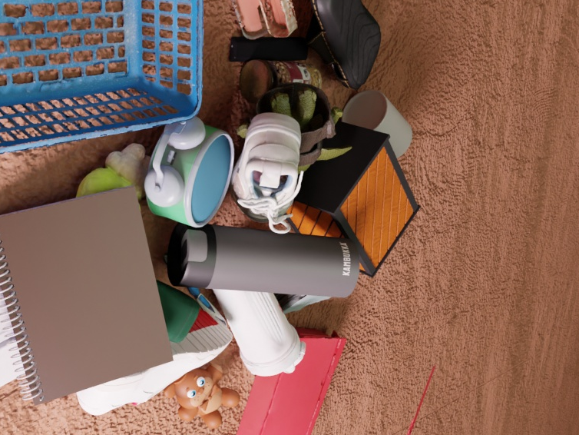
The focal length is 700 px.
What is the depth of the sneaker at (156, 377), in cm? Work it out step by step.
Edge pixels: (88, 413), (223, 320)
Physical size parallel to the image plane ≈ 21.8 cm
Size in the image = √((223 - 88)² + (413 - 320)²) = 164 px
Depth = focal length · physical size / size in the image = 700 · 21.8 / 164 = 93.0 cm
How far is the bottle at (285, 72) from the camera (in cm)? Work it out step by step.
Edge pixels: (240, 90), (319, 71)
Physical size parallel to the image plane ≈ 10.9 cm
Size in the image = √((319 - 240)² + (90 - 71)²) = 81 px
Depth = focal length · physical size / size in the image = 700 · 10.9 / 81 = 94.2 cm
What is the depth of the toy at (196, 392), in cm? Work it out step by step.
Edge pixels: (184, 374), (220, 425)
Physical size parallel to the image plane ≈ 9.0 cm
Size in the image = √((220 - 184)² + (425 - 374)²) = 62 px
Depth = focal length · physical size / size in the image = 700 · 9.0 / 62 = 101.6 cm
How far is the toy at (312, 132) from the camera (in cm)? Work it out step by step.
Edge pixels: (260, 98), (350, 149)
Physical size parallel to the image plane ≈ 13.5 cm
Size in the image = √((350 - 260)² + (149 - 98)²) = 103 px
Depth = focal length · physical size / size in the image = 700 · 13.5 / 103 = 91.7 cm
